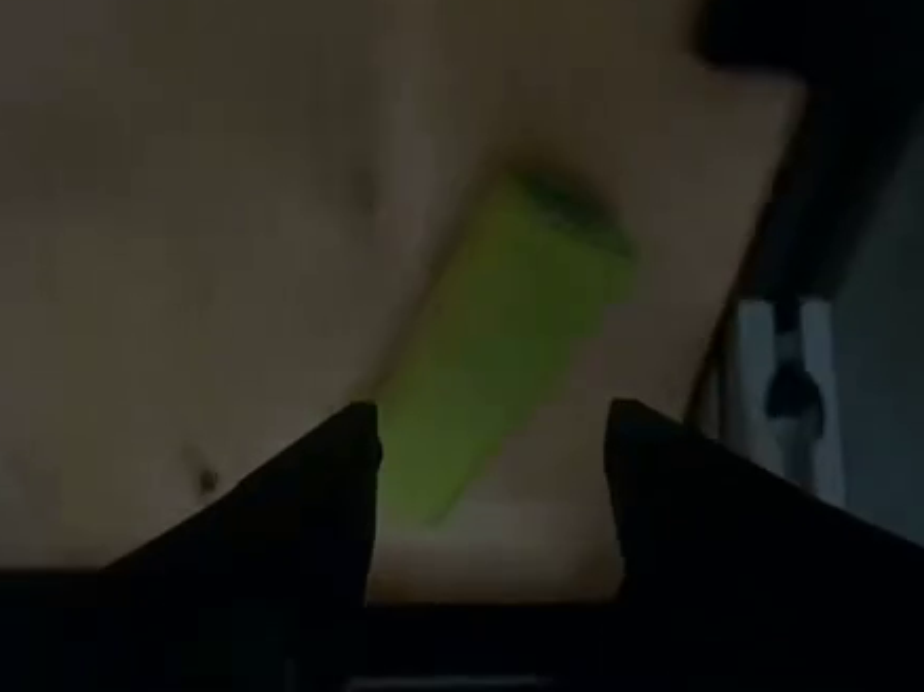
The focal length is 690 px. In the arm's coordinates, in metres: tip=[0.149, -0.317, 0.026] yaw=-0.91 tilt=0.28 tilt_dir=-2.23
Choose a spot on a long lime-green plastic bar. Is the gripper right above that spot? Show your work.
Long lime-green plastic bar: at (503, 340)
Going straight down, the gripper lands at: (485, 351)
Offset right in the image ≈ 0.003 m
Offset up in the image ≈ 0.003 m
Image right, in the arm's axes = (cos(yaw), sin(yaw)) = (cos(-0.91), sin(-0.91)) = (0.614, -0.790)
Image up, in the arm's axes = (-sin(yaw), cos(yaw)) = (0.790, 0.614)
Move = offset right × image right + offset up × image up = 0.003 × (0.614, -0.790) + 0.003 × (0.790, 0.614) = (0.004, -0.001) m
Target = tip + move = (0.149, -0.317) + (0.004, -0.001) = (0.153, -0.318) m
Length of the move = √(0.004² + (-0.001)²) = 0.004 m
Lined up (within 0.02 m)? 0.004 < 0.02, so yes
